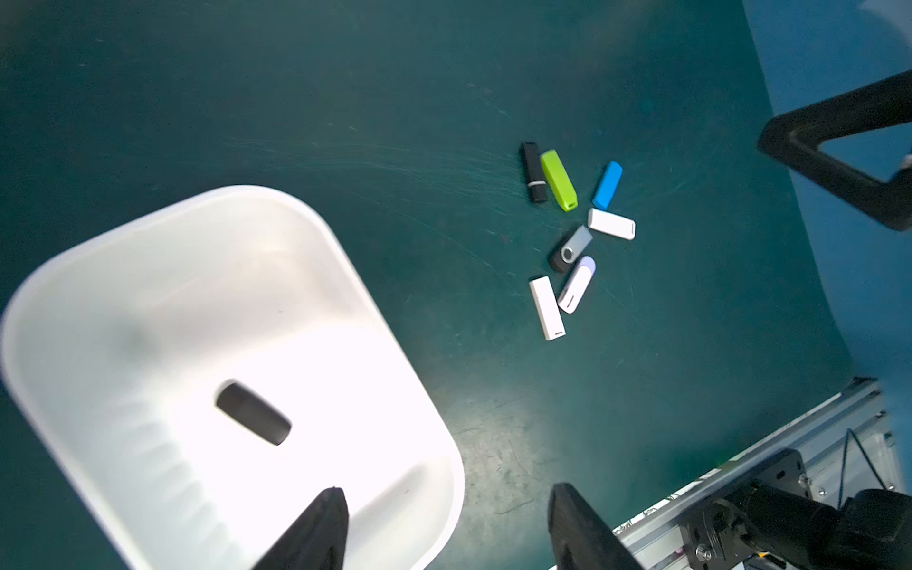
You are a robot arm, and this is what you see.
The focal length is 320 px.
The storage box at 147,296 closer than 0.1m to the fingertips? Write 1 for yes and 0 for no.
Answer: 0
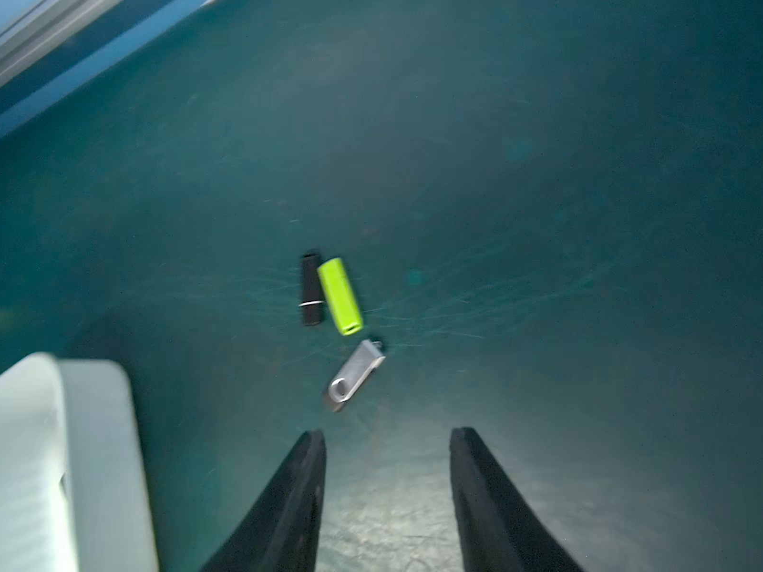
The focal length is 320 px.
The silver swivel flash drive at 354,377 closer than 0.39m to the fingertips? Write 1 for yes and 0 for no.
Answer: 1
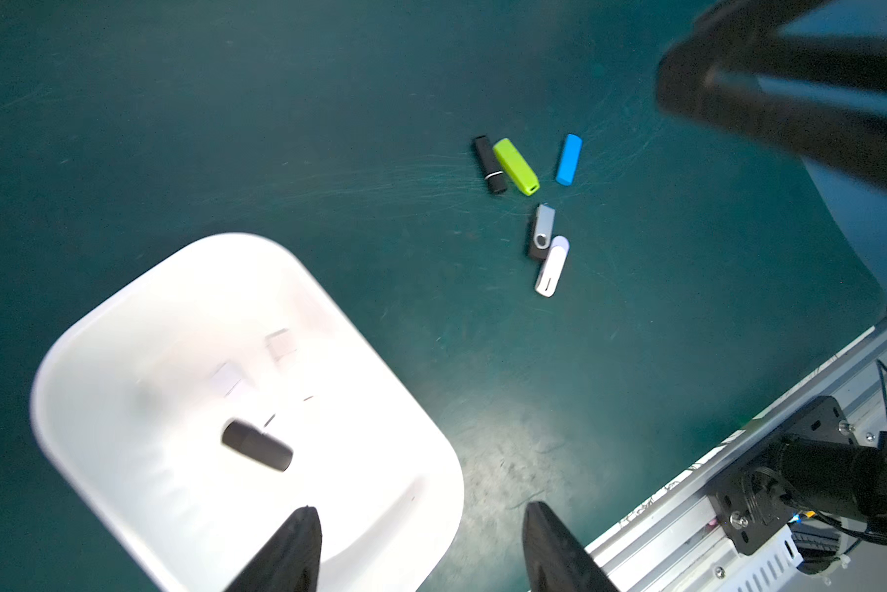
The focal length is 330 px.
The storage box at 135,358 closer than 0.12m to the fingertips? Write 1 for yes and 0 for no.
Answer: 0
